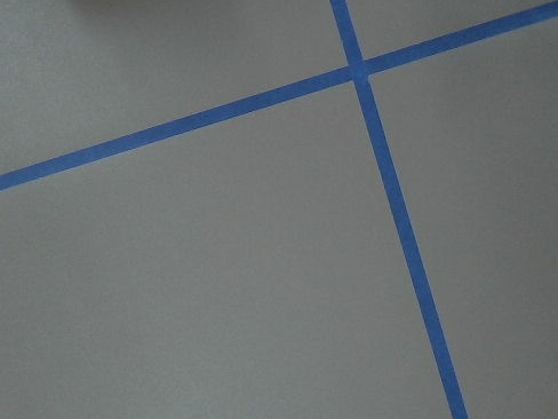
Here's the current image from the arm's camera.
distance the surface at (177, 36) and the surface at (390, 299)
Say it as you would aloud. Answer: two hundred twenty-seven millimetres
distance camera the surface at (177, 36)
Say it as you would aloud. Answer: three hundred sixty-two millimetres
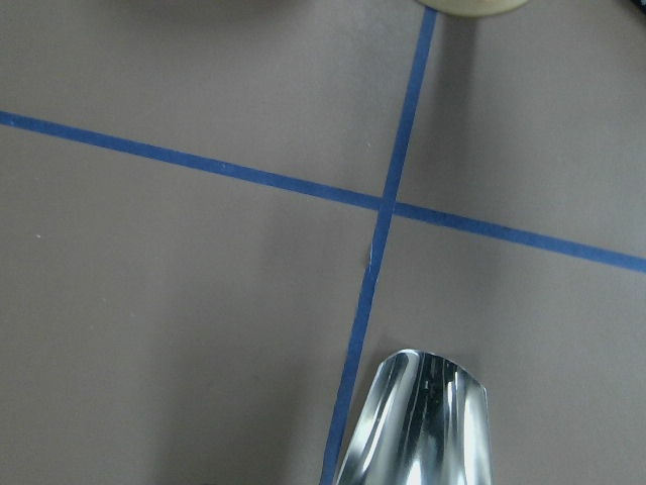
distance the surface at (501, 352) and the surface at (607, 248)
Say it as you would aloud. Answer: one hundred eight millimetres
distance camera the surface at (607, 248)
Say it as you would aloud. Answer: three hundred thirty-four millimetres
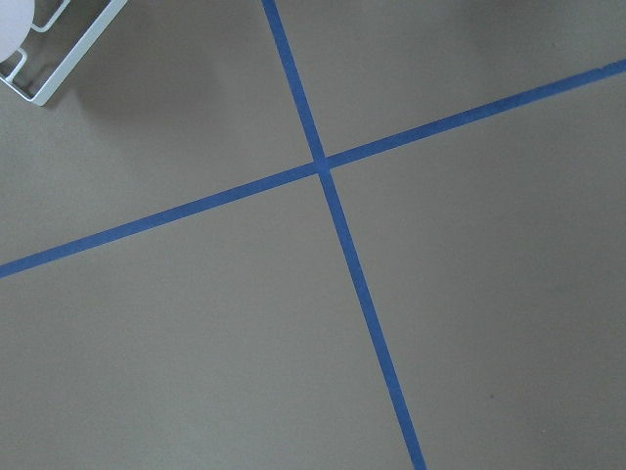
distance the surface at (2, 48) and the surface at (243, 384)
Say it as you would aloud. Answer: two hundred ninety-four millimetres
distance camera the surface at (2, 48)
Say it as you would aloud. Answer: two hundred ninety-two millimetres
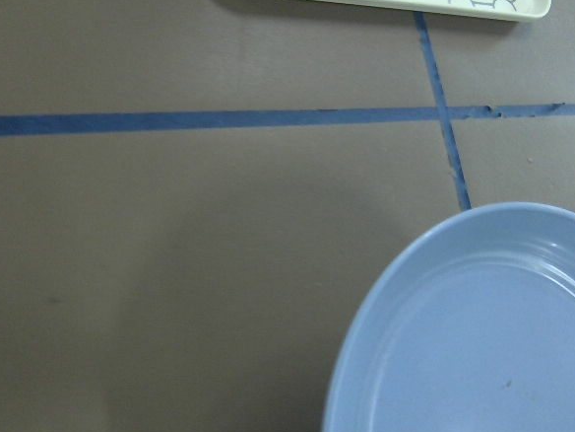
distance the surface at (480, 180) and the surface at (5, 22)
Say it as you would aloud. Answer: two hundred sixty-three millimetres
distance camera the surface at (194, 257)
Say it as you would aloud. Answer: two hundred eight millimetres
